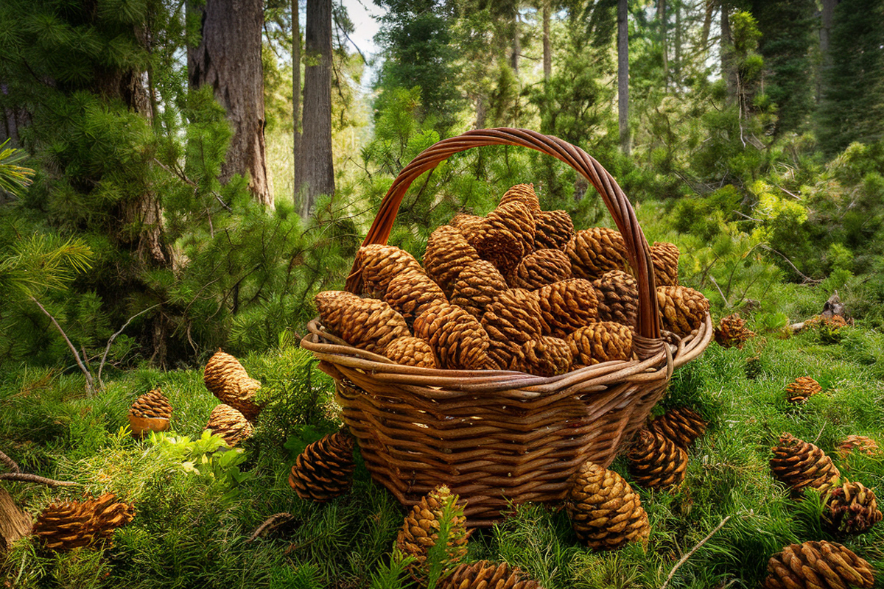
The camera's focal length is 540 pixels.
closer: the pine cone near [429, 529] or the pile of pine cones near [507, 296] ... The pine cone
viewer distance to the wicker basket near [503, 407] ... 18 inches
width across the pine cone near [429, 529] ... 2 inches
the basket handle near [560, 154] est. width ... 11 inches
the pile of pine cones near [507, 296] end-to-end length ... 17 inches
